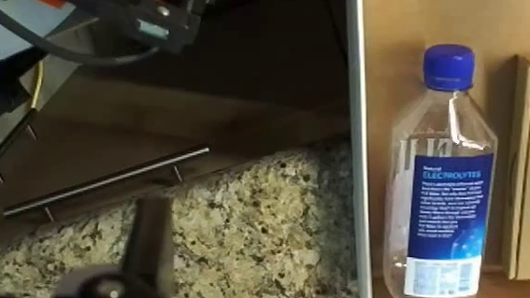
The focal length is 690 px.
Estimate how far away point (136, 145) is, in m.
0.73
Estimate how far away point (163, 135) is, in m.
0.72
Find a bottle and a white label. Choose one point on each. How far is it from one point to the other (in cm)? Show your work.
Bottle: at (443, 137), depth ≈ 42.2 cm
White label: at (436, 277), depth ≈ 45.6 cm
Gap across the image ≈ 9.2 cm
Depth gap = 45.6 − 42.2 = 3.4 cm
Straight-line distance = √(gap across the image² + depth gap²) = √(9.2² + 3.4²) = 9.8 cm
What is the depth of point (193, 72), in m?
0.92
